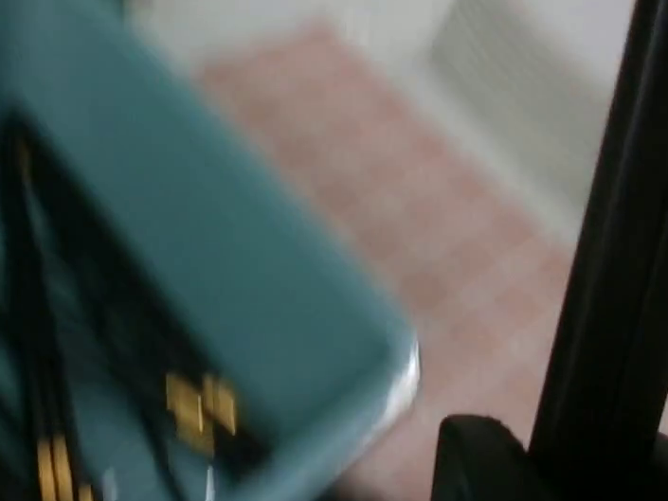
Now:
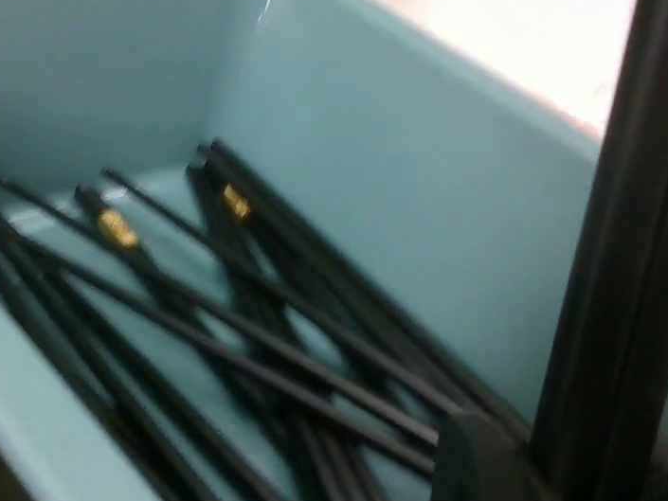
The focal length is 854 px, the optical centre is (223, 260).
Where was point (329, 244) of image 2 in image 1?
[85, 184]
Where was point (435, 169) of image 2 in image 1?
[148, 135]
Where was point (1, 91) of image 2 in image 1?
out of view
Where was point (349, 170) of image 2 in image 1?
[99, 131]
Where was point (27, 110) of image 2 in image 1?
out of view
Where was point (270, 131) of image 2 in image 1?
[50, 96]
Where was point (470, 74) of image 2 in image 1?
[162, 73]
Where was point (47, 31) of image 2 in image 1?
out of view
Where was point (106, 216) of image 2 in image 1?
out of view
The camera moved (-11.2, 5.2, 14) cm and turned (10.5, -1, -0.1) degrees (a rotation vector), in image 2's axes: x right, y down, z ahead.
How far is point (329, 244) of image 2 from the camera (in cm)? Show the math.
Match in image 1: (85, 184)
Lens distortion: small
Corrected for the turn = (85, 184) rotated by (-10.5, 1, 0.1) degrees = (100, 341)
Disparity in x = 100 - 329 = -229 px
Pixels from centre = 100 - 223 = -123 px
Depth = (focal length * move right - pixels from centre * move ahead) / disparity = (854 * (-11.2) - (-123) * 14) / (-229) = (-9564.8 - (-1722)) / (-229) = -7842.8 / (-229) = 34.2 cm
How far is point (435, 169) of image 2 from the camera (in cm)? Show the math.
Match in image 1: (148, 135)
Lens distortion: small
Corrected for the turn = (148, 135) rotated by (-10.5, 1, 0.1) degrees = (164, 292)
Disparity in x = 164 - 435 = -271 px
Pixels from centre = 164 - 223 = -59 px
Depth = (focal length * move right - pixels from centre * move ahead) / disparity = (854 * (-11.2) - (-59) * 14) / (-271) = (-9564.8 - (-826)) / (-271) = -8738.8 / (-271) = 32.2 cm
